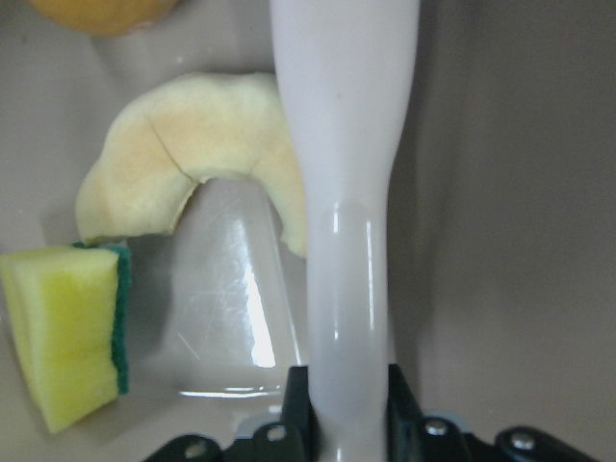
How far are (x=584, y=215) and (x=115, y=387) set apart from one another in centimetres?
18.3

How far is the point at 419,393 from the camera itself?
0.18 m

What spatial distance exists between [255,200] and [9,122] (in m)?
0.10

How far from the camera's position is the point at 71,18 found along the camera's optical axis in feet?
0.49

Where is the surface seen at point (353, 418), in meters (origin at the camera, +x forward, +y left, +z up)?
(0.121, -0.012, -0.050)

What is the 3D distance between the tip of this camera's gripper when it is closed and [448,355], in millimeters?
45

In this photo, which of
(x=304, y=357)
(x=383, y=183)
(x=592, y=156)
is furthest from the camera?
(x=304, y=357)

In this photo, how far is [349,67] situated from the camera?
11.2 centimetres

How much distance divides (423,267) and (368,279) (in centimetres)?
5.6

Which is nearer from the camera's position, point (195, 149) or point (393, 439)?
point (393, 439)

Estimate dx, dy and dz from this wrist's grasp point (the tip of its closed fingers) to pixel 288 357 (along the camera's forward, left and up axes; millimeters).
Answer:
(18, 21, 8)

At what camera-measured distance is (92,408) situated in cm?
16.7

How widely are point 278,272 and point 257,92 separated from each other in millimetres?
67

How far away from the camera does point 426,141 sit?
0.524 ft

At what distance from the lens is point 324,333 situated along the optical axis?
0.399 feet

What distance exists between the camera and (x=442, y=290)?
169 mm

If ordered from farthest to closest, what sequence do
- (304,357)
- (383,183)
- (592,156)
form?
1. (304,357)
2. (592,156)
3. (383,183)

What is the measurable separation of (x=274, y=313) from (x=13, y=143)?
0.12 metres

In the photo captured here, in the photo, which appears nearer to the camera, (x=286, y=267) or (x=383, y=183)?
(x=383, y=183)

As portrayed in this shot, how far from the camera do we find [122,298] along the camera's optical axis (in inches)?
6.39

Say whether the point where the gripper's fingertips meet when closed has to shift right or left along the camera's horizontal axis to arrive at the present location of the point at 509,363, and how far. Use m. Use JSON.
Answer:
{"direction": "right", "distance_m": 0.065}

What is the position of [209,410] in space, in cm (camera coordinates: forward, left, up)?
(18.5, 4.1, -7.4)

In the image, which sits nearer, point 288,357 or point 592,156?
point 592,156

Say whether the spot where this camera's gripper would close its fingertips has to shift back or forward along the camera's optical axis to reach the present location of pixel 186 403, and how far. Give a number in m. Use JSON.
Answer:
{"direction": "forward", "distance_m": 0.025}

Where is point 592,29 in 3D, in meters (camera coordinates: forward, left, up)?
(0.146, -0.093, 0.067)

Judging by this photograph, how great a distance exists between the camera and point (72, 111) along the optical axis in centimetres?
16.9

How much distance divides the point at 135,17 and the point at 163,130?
0.04 metres
